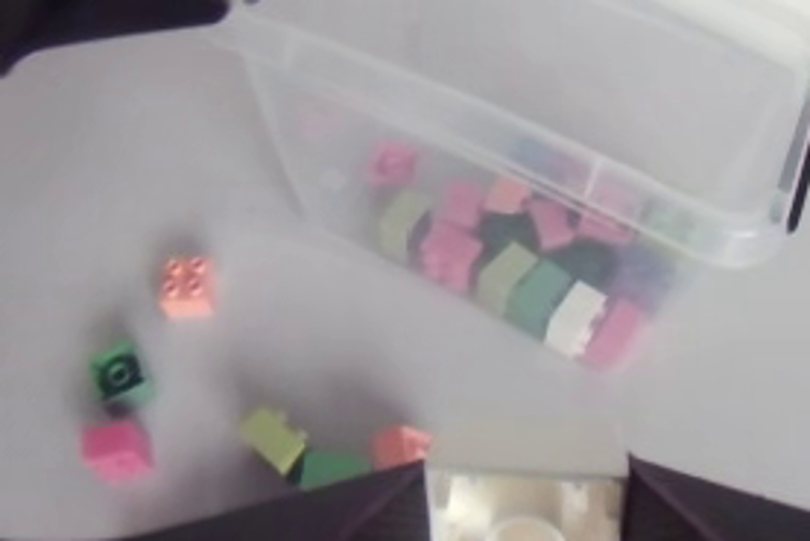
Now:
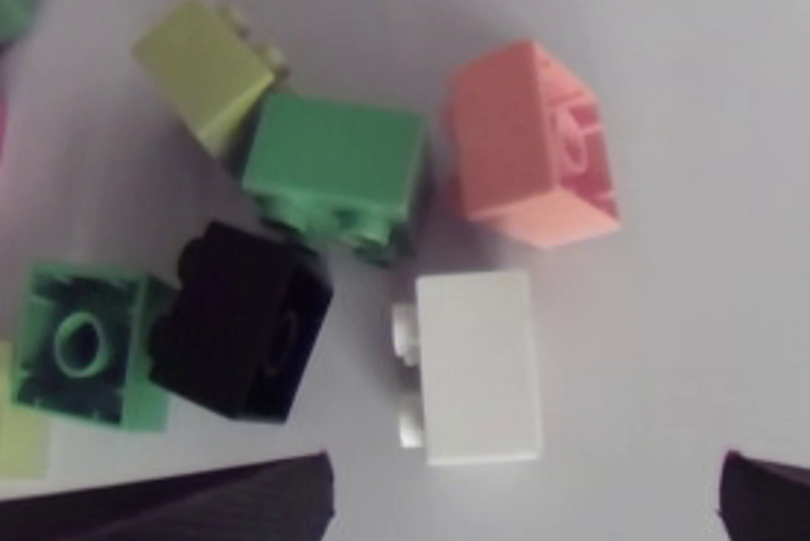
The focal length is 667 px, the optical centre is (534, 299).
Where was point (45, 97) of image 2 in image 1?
[173, 437]
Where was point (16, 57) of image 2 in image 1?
[147, 412]
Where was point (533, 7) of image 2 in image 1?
[407, 391]
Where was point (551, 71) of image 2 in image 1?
[411, 435]
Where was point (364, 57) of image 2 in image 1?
[334, 423]
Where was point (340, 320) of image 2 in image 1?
hidden
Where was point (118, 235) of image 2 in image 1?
[231, 507]
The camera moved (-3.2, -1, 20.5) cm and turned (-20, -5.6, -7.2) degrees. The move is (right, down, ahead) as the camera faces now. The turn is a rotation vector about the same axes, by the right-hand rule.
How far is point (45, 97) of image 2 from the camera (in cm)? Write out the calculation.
Same point in image 1: (173, 437)
Lens distortion: too large to triangulate
Depth ≈ 14.2 cm
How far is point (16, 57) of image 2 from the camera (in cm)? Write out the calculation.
Same point in image 1: (147, 412)
Lens distortion: too large to triangulate
Depth ≈ 14.4 cm
